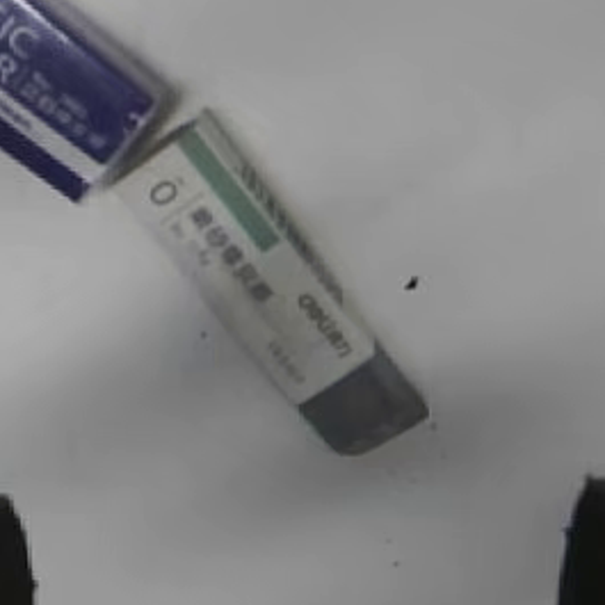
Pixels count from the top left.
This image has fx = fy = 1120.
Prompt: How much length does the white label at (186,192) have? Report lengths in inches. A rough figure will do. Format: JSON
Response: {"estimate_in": 2}

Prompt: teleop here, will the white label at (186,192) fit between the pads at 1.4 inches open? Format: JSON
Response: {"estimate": true}

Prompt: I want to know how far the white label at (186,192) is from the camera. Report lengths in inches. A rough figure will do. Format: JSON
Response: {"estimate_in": 7}

